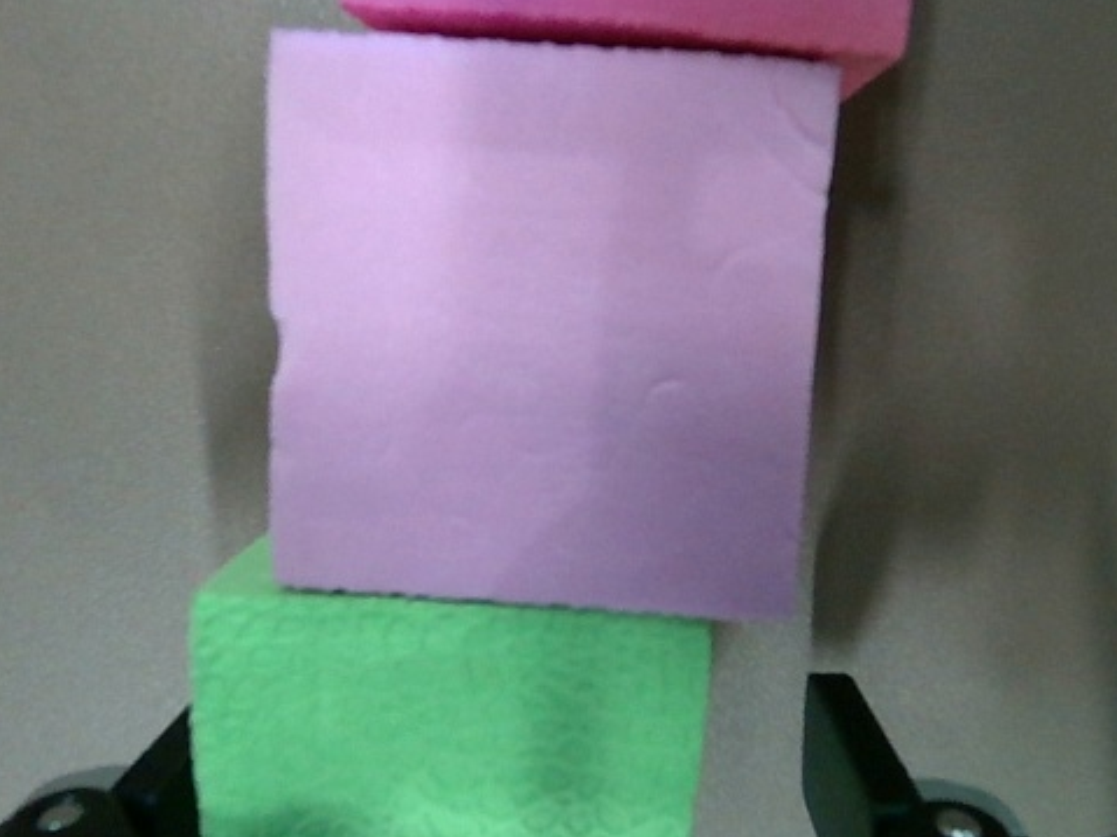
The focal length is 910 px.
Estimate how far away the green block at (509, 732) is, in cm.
10.5
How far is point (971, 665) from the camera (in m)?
0.165
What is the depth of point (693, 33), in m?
0.093
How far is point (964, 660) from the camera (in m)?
0.165
